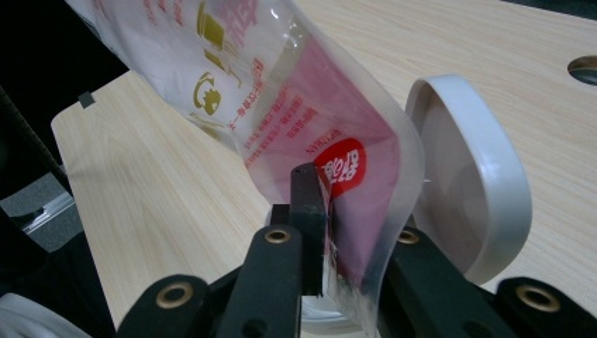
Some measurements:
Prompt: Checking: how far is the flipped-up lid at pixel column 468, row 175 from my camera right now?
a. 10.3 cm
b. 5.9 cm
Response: a

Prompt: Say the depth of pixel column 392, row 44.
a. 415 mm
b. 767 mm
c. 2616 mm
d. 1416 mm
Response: a

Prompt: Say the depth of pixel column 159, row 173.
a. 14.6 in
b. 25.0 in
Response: a

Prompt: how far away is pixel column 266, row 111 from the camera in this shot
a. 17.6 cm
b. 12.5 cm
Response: b

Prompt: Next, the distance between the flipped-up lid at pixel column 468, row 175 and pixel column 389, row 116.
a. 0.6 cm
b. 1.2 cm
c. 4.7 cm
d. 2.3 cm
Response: c

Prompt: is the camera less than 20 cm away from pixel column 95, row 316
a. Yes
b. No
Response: b

